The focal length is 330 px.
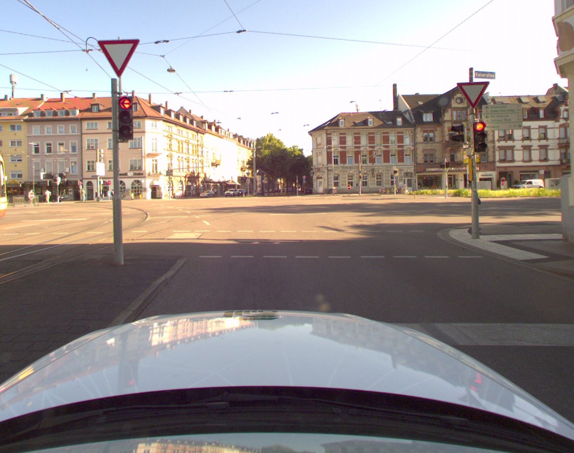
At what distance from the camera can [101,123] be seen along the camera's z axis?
52734 mm

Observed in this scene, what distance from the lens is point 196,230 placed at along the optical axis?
10690mm

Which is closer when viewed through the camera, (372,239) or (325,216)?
(372,239)

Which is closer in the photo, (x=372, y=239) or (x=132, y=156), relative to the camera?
(x=372, y=239)

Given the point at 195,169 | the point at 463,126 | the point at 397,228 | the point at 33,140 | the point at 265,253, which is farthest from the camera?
the point at 195,169

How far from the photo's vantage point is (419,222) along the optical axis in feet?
45.0

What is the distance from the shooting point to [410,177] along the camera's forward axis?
6006 centimetres

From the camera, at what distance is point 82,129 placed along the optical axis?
52.4 meters

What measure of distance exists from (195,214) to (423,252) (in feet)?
39.2

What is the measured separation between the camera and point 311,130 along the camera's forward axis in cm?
5880

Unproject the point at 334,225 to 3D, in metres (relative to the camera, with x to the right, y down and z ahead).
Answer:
(1.64, -0.07, 12.39)

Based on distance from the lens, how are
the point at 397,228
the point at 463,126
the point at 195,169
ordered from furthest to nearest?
the point at 195,169 > the point at 397,228 > the point at 463,126

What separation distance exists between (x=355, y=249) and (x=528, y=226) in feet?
22.2

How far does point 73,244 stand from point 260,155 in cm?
6009

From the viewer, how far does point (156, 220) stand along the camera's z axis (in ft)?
46.5

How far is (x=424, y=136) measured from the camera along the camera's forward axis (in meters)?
59.2

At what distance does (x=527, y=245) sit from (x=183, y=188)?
6287cm

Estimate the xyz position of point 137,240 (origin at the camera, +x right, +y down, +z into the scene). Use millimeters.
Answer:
(-4104, 376, 8727)

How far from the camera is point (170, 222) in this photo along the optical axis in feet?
44.1

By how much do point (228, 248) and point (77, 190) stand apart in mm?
58989

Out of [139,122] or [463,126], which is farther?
[139,122]

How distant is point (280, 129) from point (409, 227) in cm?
1377

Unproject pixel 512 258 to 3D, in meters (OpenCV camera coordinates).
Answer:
(4.51, 0.58, 7.51)
